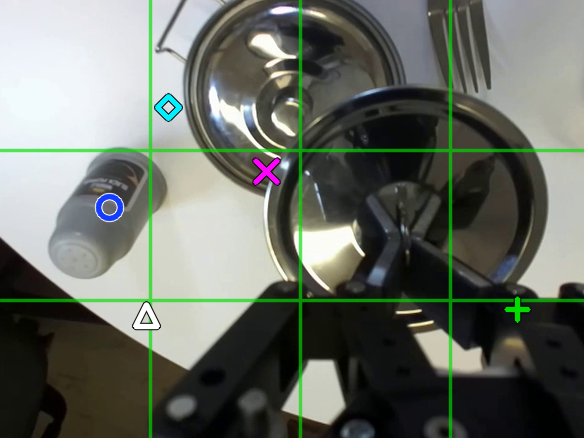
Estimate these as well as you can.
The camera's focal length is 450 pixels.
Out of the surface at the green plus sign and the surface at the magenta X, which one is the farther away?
the surface at the magenta X
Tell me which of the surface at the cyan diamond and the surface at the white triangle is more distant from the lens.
the surface at the white triangle
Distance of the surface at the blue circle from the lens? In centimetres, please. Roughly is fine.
24 cm
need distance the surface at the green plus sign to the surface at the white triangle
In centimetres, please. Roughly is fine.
29 cm
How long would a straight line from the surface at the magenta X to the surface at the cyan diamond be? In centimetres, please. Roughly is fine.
7 cm
